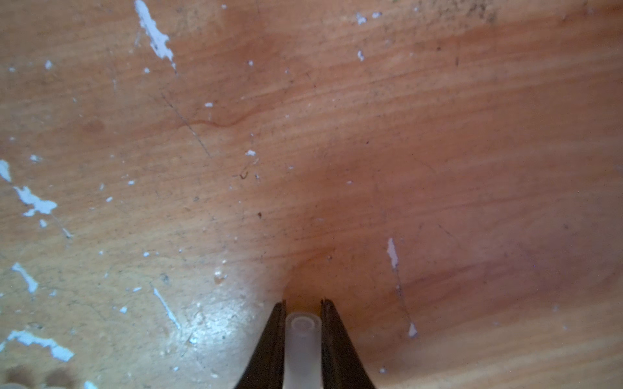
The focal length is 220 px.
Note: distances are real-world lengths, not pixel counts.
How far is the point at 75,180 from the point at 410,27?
16.1 cm

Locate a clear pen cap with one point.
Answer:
(302, 347)

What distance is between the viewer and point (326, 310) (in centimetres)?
8.5

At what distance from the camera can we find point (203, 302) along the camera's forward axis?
0.099 meters

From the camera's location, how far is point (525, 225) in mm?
94

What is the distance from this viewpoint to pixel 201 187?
9.7cm

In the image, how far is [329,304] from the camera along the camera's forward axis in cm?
8.9

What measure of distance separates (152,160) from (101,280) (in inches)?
2.26

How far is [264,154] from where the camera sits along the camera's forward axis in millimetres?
96

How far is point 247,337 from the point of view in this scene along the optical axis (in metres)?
0.099

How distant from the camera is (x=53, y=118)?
0.098 m

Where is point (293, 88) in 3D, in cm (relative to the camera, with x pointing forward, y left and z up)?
(9.5, 0.5, 4.1)

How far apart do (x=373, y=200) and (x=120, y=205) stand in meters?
0.114

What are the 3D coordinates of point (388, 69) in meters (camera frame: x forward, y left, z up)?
(0.094, -0.036, 0.048)

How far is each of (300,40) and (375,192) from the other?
7.0 centimetres
